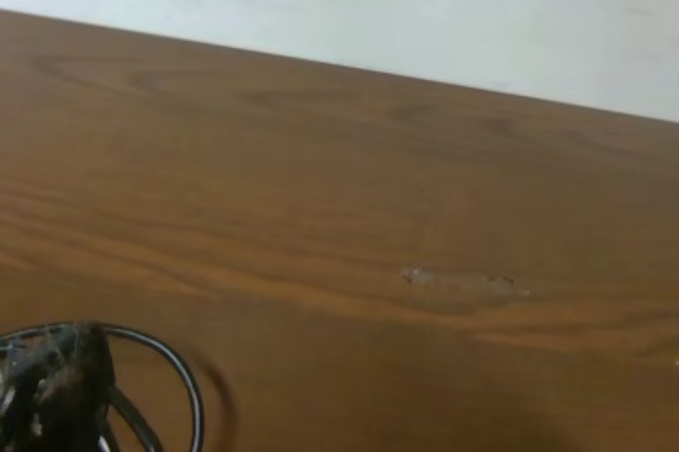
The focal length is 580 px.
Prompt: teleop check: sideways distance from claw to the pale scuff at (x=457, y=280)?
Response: right by 41 millimetres

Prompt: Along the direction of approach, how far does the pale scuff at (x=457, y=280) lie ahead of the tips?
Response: 224 millimetres

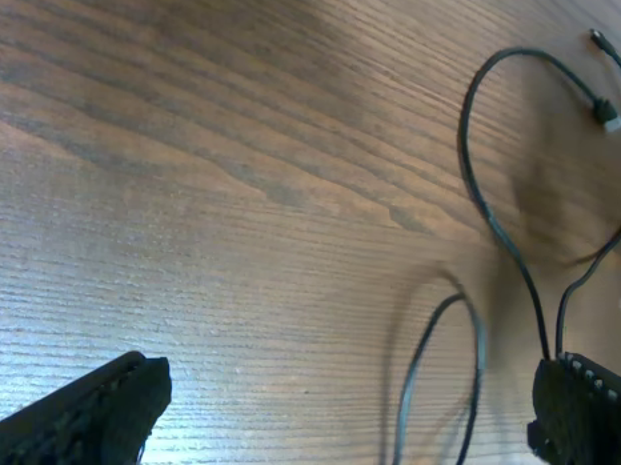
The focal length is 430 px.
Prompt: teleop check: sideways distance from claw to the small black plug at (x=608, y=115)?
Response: right by 222 millimetres

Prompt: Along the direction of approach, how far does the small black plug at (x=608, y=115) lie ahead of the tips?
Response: 310 millimetres

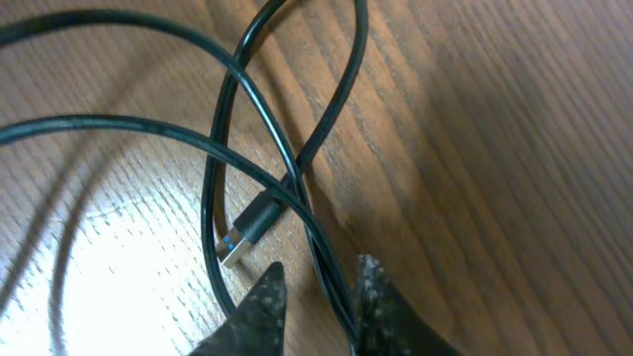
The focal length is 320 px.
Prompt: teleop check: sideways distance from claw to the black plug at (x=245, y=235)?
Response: left by 25 millimetres

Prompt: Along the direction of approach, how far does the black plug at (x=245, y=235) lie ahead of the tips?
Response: 27 millimetres

